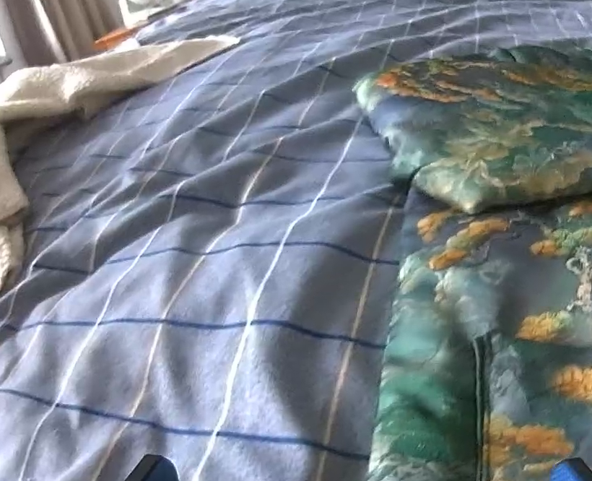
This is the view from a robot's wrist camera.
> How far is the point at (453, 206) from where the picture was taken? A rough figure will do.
That's 22 centimetres.
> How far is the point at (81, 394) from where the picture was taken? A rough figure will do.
That's 19 centimetres.
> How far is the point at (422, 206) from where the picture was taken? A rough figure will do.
That's 23 centimetres.
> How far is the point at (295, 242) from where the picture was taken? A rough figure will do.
That's 22 centimetres.
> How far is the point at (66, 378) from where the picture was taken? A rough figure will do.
That's 20 centimetres.
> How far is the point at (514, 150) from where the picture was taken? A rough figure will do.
That's 21 centimetres.
